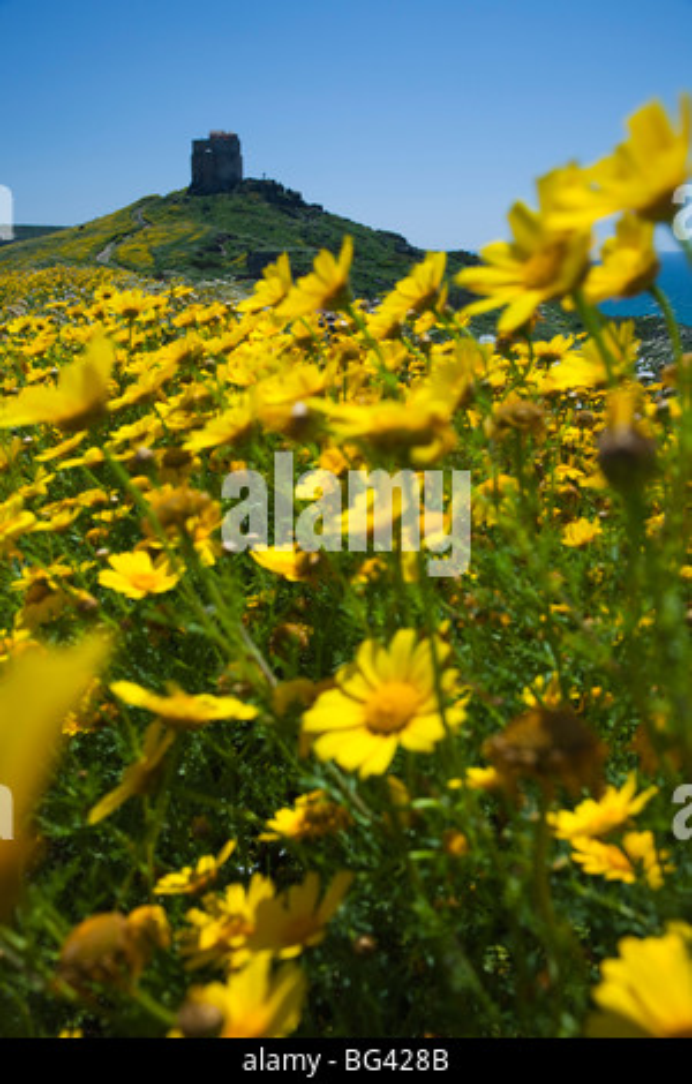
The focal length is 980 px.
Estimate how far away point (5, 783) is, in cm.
29.8
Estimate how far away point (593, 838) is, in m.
0.328
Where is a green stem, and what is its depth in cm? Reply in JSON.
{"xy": [670, 321], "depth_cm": 26.9}
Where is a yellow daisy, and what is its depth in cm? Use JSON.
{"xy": [386, 704], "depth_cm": 29.9}
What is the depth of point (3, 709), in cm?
28.7
